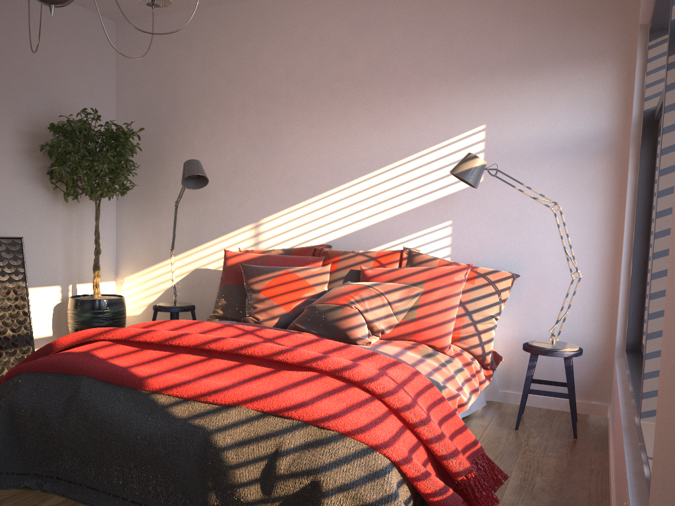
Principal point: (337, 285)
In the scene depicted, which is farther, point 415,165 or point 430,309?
point 415,165

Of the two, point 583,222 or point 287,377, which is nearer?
point 287,377

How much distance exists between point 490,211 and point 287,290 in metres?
1.46

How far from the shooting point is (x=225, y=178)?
4.79 metres

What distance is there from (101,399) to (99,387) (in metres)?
0.08

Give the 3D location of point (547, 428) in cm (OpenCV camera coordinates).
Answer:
(124, 85, 345)

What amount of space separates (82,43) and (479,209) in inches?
140

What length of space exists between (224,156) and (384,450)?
3.43m

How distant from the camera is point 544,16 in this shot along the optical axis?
146 inches

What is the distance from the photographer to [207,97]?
481 cm

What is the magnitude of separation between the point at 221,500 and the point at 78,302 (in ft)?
9.66

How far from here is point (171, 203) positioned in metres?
5.04

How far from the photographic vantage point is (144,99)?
5.08 m

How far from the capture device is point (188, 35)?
4850 mm

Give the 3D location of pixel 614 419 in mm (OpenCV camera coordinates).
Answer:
(1398, 677, 2943)

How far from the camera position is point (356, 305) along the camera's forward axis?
325cm

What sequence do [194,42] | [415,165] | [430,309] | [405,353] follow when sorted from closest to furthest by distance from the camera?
[405,353] < [430,309] < [415,165] < [194,42]

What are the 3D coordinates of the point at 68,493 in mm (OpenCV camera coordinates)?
(-1104, 853, 2393)

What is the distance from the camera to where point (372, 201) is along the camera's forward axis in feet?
14.0

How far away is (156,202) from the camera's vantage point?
5107 millimetres

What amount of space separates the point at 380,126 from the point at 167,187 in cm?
199

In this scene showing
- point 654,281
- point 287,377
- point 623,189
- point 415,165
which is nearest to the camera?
point 654,281

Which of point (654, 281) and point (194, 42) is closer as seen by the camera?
point (654, 281)
